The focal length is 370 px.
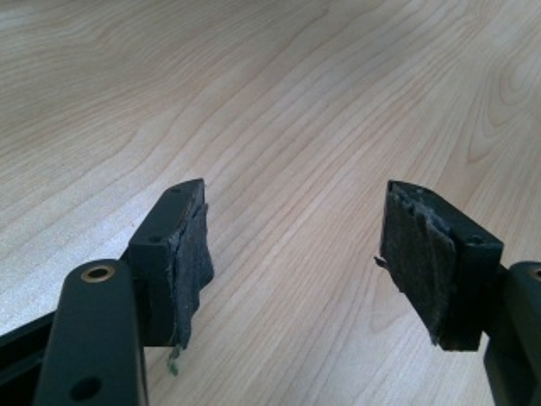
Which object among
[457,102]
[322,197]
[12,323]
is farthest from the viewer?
[457,102]

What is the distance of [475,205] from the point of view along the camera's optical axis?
208mm

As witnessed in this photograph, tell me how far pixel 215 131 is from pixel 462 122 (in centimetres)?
16.3

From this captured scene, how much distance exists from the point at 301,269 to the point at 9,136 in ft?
0.412

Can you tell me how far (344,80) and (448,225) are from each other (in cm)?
15.9

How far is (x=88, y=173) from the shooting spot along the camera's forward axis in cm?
14.0

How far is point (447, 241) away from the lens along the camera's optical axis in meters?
0.073

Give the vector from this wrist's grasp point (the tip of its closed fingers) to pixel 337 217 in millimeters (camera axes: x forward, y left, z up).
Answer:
(60, -25, -5)

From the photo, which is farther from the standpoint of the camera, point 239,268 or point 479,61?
point 479,61

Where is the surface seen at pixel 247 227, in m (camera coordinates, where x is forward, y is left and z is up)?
(0.154, 0.010, -0.010)

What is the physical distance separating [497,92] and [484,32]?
2.51 inches

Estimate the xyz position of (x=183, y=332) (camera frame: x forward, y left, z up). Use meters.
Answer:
(0.081, 0.020, -0.029)

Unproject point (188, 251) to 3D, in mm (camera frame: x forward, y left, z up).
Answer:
(86, 19, -11)

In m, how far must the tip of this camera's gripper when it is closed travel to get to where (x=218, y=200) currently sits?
0.051

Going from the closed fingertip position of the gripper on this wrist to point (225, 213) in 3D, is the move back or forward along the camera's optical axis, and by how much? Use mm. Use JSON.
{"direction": "forward", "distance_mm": 41}

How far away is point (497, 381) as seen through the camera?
68 millimetres

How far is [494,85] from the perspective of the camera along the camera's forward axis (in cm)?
26.8

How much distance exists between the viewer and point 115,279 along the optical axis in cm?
6.7

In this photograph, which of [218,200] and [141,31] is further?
[141,31]

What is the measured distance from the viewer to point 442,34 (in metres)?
0.273

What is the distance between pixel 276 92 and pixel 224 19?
0.053m

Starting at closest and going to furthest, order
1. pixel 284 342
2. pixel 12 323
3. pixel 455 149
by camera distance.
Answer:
pixel 12 323 → pixel 284 342 → pixel 455 149

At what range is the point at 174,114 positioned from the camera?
0.164m

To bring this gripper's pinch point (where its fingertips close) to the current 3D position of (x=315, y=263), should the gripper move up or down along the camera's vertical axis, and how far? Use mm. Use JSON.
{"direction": "down", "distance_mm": 24}

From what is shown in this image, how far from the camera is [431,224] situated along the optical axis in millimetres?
79

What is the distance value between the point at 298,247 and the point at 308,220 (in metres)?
0.014

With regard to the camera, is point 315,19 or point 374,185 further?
point 315,19
